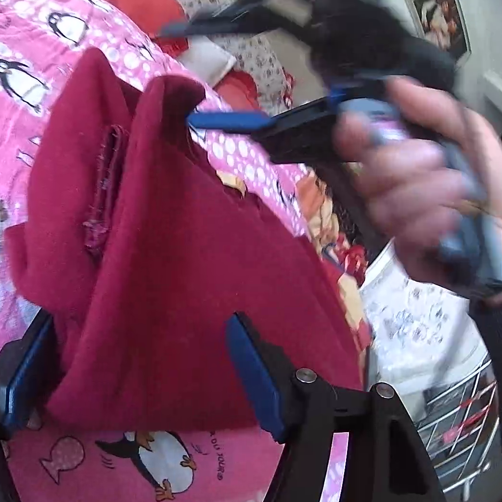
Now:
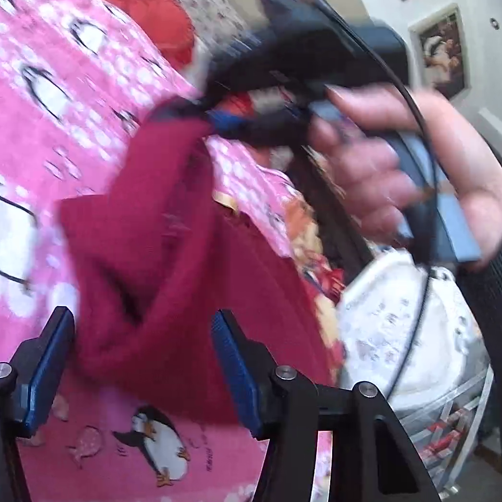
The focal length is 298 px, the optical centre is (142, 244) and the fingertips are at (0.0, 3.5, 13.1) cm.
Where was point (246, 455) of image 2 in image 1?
[267, 457]
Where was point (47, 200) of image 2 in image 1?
[19, 192]
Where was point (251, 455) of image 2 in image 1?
[272, 458]
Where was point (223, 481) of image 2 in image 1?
[239, 489]
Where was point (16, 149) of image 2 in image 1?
out of view
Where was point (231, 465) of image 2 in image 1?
[249, 471]
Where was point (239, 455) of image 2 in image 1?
[259, 459]
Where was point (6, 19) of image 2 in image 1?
out of view
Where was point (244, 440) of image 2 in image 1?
[264, 441]
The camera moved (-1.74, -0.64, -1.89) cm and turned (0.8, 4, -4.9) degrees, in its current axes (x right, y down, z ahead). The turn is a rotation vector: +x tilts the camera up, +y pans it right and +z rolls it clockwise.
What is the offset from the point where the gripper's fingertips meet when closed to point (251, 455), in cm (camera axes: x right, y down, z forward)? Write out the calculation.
In image 1: (272, 458)
Lens distortion: noticeable, but triangulation still works here
Corrected for the turn = (272, 458) rotated by (-0.8, -4, 4.9) degrees = (231, 468)
Shift in x = 231 - 251 = -20 px
Pixels from centre = 231 - 142 = 89 px
Depth = (focal length · move right - pixels from centre · move ahead) / shift = (298 · (-1.74) - 89 · (-1.89)) / (-20) = (-518.52 - (-168.21)) / (-20) = -350.31 / (-20) = 17.5 cm
Right of the camera ≈ 8.5 cm
Down from the camera ≈ 16.2 cm
Offset = (right, down, depth) - fingertips = (8.5, 16.2, 17.5) - (0.0, 3.5, 13.1) = (8.5, 12.7, 4.4) cm
Would closing now pinch that exact spot? no
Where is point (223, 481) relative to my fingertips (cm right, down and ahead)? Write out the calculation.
In image 1: (239, 489)
Lens distortion: too large to triangulate
Depth by eye ≈ 13.8 cm
Right of the camera ≈ 5.1 cm
Down from the camera ≈ 14.9 cm
Offset = (right, down, depth) - fingertips = (5.1, 14.9, 13.8) - (0.0, 3.5, 13.1) = (5.1, 11.4, 0.7) cm
Would closing now pinch that exact spot? no
